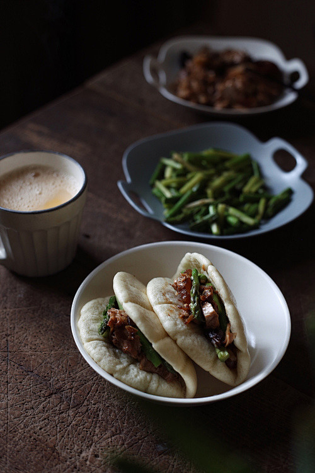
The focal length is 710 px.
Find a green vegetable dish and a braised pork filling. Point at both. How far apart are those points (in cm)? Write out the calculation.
Green vegetable dish: at (215, 192), depth ≈ 72.1 cm
Braised pork filling: at (206, 313), depth ≈ 53.3 cm
Gap in the image plane ≈ 10.5 cm
Depth gap = 72.1 − 53.3 = 18.8 cm
Total distance = √(gap in the image plane² + depth gap²) = √(10.5² + 18.8²) = 21.5 cm
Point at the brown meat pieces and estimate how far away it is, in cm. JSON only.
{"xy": [229, 79], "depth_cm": 85.0}
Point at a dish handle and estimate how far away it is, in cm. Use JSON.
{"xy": [292, 152], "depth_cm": 74.8}
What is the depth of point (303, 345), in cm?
59.3
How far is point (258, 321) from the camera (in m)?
0.576
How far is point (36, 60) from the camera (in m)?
1.144
